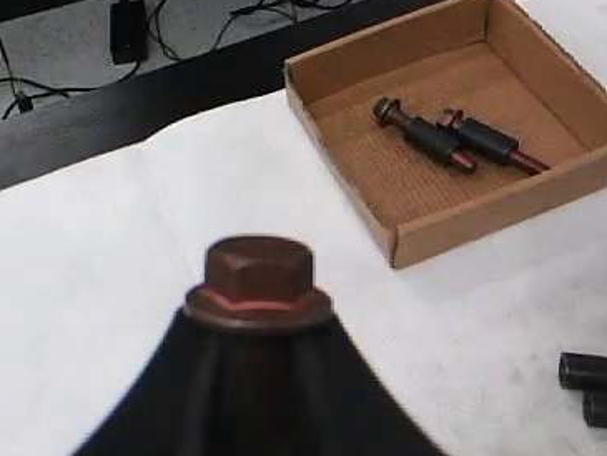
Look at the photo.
estimated depth of the point at (42,351)	0.452 m.
the bolt located at (256,275) depth value	0.108 m.
distance between the bolt located at (256,275) and the point at (448,127)	0.430 m.
distance camera to the point at (448,127)	0.521 m.
the point at (466,42) range from camera	0.577 m.
camera-to-point at (5,142) distance	0.548 m.
